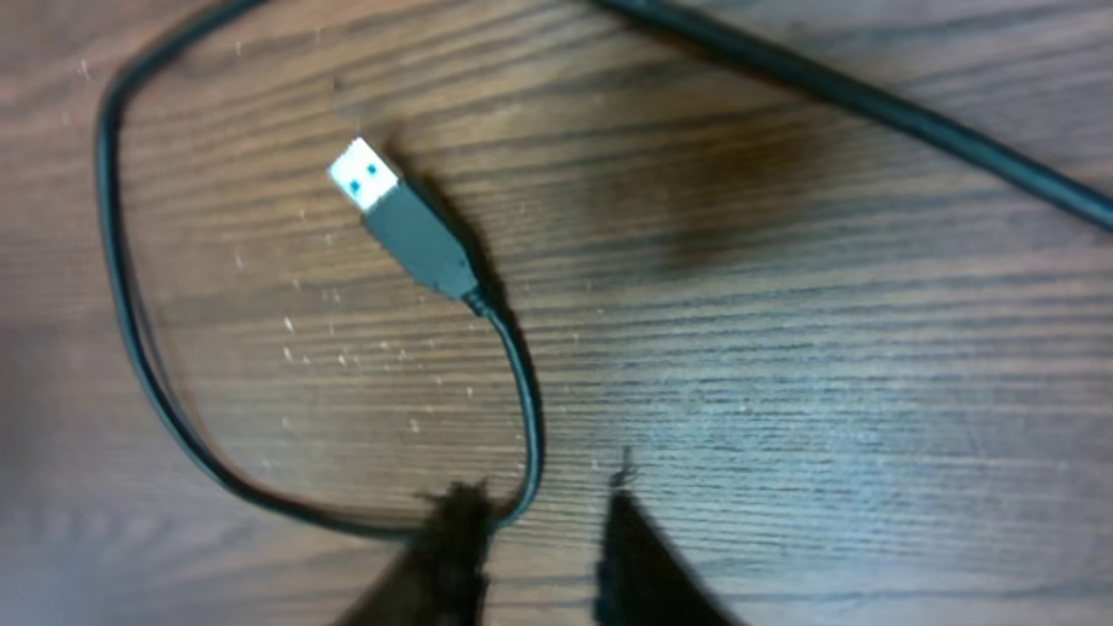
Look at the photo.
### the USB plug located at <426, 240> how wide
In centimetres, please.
1.6cm.

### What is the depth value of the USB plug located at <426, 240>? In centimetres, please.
12.8cm.

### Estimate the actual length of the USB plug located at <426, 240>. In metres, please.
0.042m.

